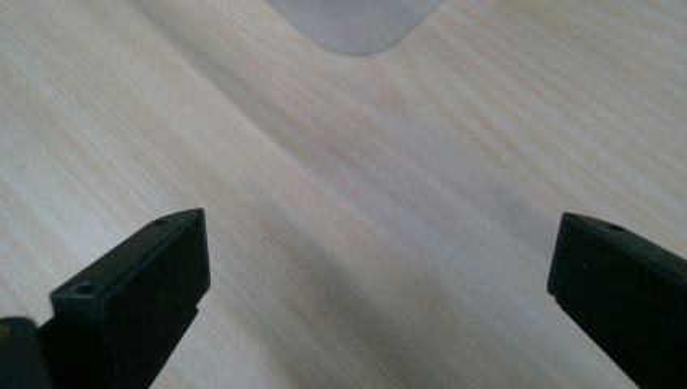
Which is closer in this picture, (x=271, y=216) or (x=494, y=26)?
(x=271, y=216)

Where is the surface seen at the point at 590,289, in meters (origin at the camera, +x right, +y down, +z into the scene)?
(0.056, 0.021, 0.079)

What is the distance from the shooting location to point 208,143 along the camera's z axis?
14.4cm

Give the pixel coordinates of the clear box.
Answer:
(357, 25)

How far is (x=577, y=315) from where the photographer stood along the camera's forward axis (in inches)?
3.26

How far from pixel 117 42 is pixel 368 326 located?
160 mm

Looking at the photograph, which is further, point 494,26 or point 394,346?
point 494,26

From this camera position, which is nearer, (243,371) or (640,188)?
(243,371)

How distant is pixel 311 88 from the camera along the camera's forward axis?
0.153 m

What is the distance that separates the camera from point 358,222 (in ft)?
0.456

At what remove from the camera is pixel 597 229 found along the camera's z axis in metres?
0.078

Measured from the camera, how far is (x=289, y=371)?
0.124m

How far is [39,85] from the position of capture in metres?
0.147

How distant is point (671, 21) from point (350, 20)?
0.514 feet

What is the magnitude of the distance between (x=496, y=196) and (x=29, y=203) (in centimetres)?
18.4

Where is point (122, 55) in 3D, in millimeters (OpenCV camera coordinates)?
(-96, -61, 152)

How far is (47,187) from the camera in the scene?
0.136 m

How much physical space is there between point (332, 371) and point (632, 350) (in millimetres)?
88
